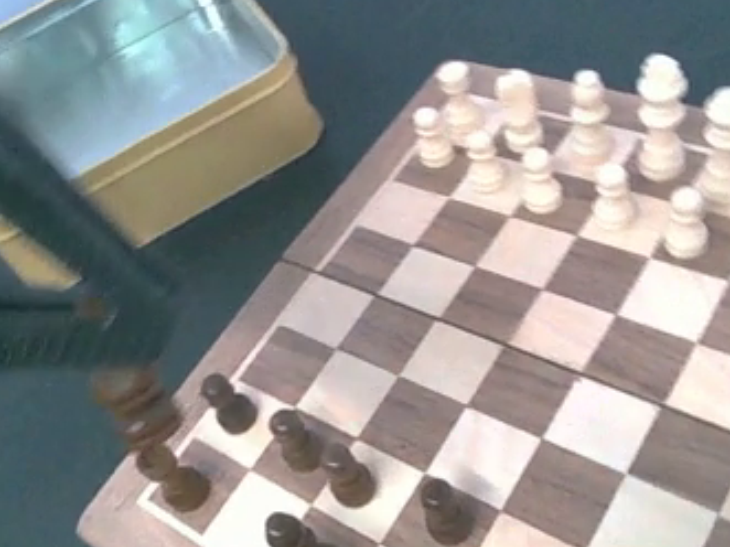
Seen from the camera, point column 543, row 5 lies at a depth of 49.1 cm.
The front-to-back separation from point column 415, row 239 back to point column 157, row 190 is 6.7 cm.
In terms of distance to the camera, between point column 9, row 431 and point column 609, row 382 the larger belongs to point column 9, row 431.
The distance between the lens and point column 106, row 166 is 41.7 cm.
The vector from point column 9, row 431 to point column 609, row 382 has a length of 27.4 cm.
Point column 18, row 393 is at a depth of 41.3 cm.
